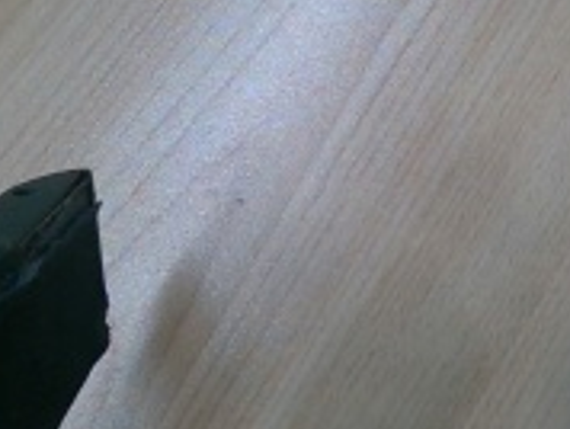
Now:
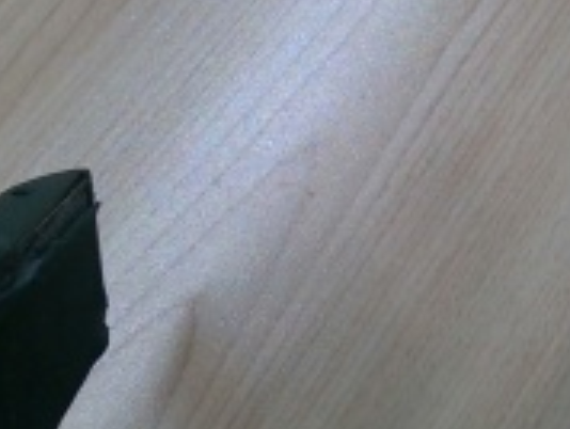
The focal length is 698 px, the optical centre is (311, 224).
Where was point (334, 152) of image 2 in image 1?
[265, 152]
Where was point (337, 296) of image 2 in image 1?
[271, 311]
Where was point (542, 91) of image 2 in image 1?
[493, 76]
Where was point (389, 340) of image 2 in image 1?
[328, 359]
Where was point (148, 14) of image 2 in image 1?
[59, 7]
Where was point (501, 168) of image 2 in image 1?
[448, 164]
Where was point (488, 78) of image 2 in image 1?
[433, 64]
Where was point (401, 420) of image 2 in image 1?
out of view
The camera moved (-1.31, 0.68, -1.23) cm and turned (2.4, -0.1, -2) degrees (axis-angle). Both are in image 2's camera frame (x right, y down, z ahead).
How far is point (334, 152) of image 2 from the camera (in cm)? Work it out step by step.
Match in image 1: (265, 152)
Lens distortion: small
Corrected for the turn = (265, 152) rotated by (-2.4, 0.1, 2) degrees = (268, 180)
Shift in x = 268 - 334 = -66 px
Pixels from centre = 268 - 311 = -43 px
Depth = (focal length · move right - pixels from centre · move ahead) / shift = (698 · (-1.31) - (-43) · (-1.23)) / (-66) = (-914.38 - 52.89) / (-66) = -967.27 / (-66) = 14.7 cm
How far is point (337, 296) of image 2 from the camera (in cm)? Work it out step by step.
Match in image 1: (271, 311)
Lens distortion: small
Corrected for the turn = (271, 311) rotated by (-2.4, 0.1, 2) degrees = (268, 339)
Shift in x = 268 - 337 = -69 px
Pixels from centre = 268 - 311 = -43 px
Depth = (focal length · move right - pixels from centre · move ahead) / shift = (698 · (-1.31) - (-43) · (-1.23)) / (-69) = (-914.38 - 52.89) / (-69) = -967.27 / (-69) = 14.0 cm
